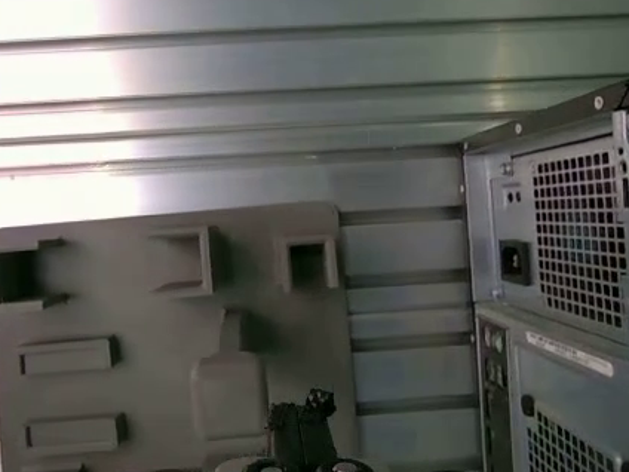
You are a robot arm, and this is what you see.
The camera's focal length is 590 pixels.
How far apart, point to point, are the spot at pixel (177, 175) and the spot at pixel (251, 3)? I need it in mm. -> 119 mm
From the spot at pixel (546, 447), how far is the spot at pixel (562, 49)? I need it in mm. -> 244 mm
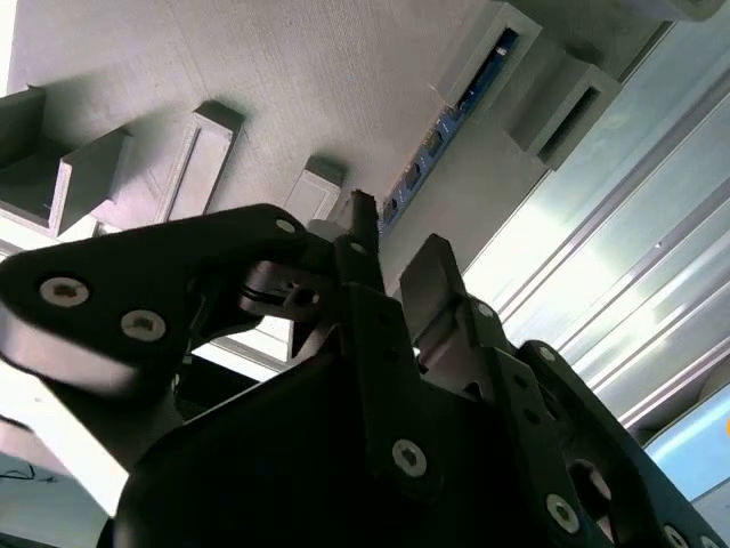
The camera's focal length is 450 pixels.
How far apart, point to point, are the spot at pixel (391, 345) and the spot at pixel (63, 23)? I need it in mm. -> 175 mm
From the spot at pixel (99, 329), how far is the spot at pixel (306, 22)? I need it in mm. -> 140 mm
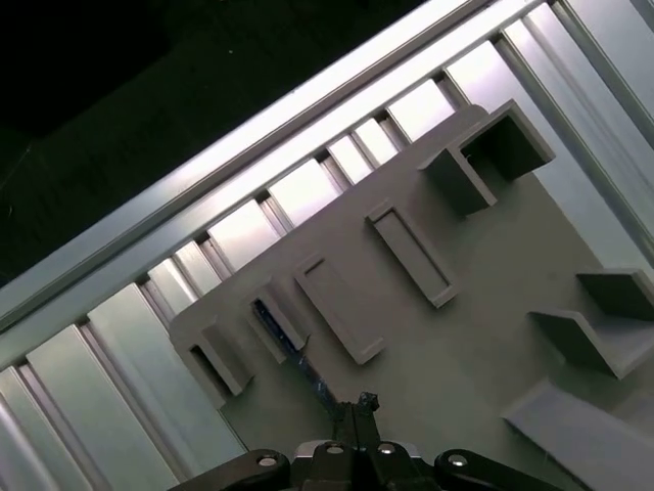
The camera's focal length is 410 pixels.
How far apart, point to point, are the spot at pixel (505, 124) and the spot at pixel (339, 220)? I need it in mm. -> 91 mm
From the spot at pixel (425, 209), how far is the spot at pixel (442, 268)? I need it in mm. -> 34 mm
